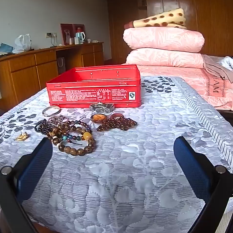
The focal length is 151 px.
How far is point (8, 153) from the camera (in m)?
0.201
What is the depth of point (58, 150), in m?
0.220
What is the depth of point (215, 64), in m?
0.950
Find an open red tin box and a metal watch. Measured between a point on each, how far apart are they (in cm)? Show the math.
Open red tin box: pixel (94, 89), depth ≈ 35.6 cm
Metal watch: pixel (102, 107), depth ≈ 34.3 cm
Gap in the image plane ≈ 4.7 cm
Depth gap = 35.6 - 34.3 = 1.3 cm
Straight-line distance = √(gap in the image plane² + depth gap²) = √(4.7² + 1.3²) = 4.9 cm
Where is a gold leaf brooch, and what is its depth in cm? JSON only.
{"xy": [22, 136], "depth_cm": 25.0}
